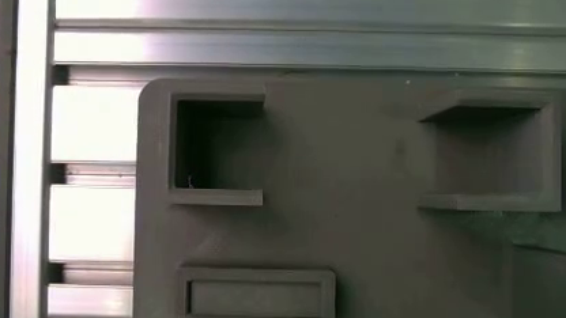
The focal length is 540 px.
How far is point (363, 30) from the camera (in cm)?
21.5
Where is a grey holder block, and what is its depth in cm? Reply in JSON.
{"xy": [497, 146], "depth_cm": 19.5}
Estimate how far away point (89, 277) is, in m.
0.215
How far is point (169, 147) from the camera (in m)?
0.167
